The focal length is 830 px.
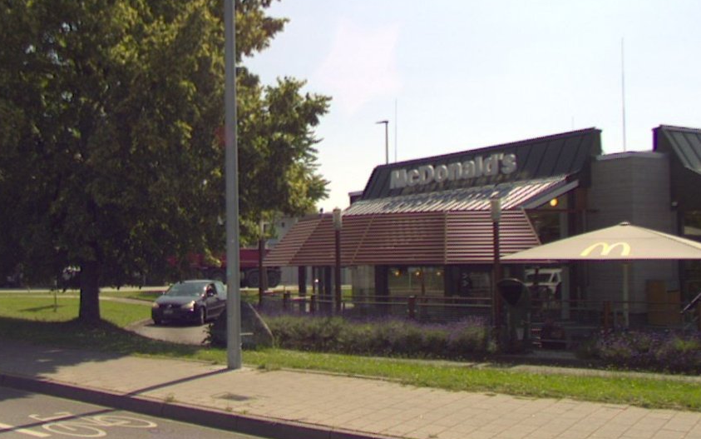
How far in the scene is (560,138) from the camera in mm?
26210

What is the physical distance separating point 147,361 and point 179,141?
3783 millimetres

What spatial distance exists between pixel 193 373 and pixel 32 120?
21.4 feet

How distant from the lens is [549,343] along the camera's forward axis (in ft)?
60.1

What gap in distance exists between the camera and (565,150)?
2578 cm

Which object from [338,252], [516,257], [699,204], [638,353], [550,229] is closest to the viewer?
[638,353]

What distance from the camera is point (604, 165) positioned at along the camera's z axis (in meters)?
24.7

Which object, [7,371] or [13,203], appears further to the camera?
[13,203]

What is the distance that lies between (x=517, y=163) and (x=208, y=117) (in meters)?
14.1

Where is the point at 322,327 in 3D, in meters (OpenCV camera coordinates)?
(-0.69, 2.45, 19.67)

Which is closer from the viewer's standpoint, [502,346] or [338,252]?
[502,346]

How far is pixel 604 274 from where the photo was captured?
24650 mm

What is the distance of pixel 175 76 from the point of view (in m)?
12.7

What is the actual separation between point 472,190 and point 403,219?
468 centimetres

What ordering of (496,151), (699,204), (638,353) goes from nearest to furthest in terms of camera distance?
(638,353), (699,204), (496,151)

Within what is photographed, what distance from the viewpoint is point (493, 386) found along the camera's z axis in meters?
9.14

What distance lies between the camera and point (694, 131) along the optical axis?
25979 millimetres

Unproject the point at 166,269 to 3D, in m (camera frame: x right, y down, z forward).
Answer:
(-3.63, 0.97, 16.20)

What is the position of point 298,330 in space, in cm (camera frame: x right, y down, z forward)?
(-128, 260, 2027)

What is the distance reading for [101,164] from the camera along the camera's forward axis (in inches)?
526

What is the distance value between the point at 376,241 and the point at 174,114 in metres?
10.7

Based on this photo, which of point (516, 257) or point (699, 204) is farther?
point (699, 204)

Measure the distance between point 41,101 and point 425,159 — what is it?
17.3m
